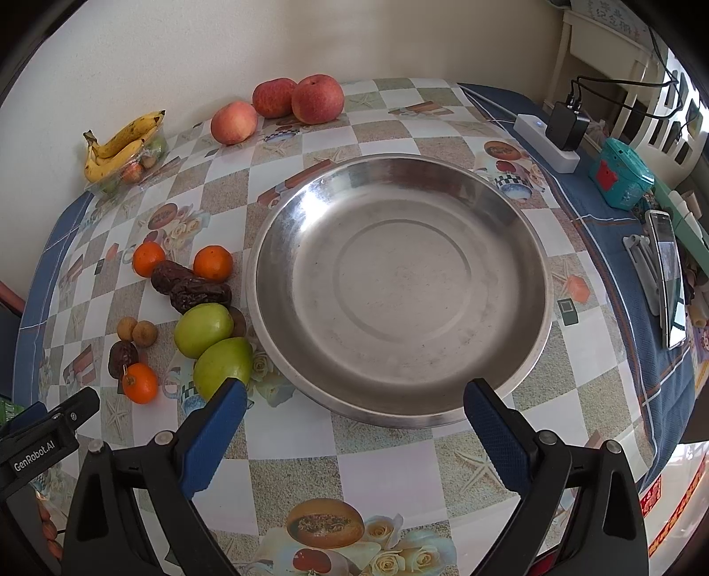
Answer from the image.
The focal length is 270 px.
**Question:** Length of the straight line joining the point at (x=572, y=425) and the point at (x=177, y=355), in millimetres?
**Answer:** 336 millimetres.

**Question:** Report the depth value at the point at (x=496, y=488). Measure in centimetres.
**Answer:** 13.7 centimetres.

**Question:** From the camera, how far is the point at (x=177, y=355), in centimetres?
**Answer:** 20.1 centimetres.

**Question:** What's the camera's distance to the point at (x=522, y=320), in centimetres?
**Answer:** 17.5 centimetres.

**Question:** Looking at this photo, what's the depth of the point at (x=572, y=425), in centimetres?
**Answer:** 14.7 centimetres.

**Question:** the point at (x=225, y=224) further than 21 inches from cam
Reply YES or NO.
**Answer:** NO.

